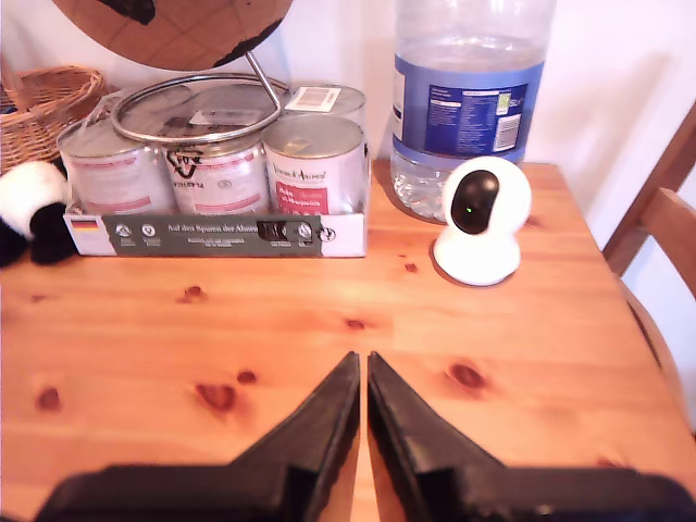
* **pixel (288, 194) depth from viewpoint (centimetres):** 49
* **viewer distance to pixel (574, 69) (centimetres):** 61
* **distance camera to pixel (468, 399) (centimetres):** 38
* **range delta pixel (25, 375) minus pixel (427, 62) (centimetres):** -9
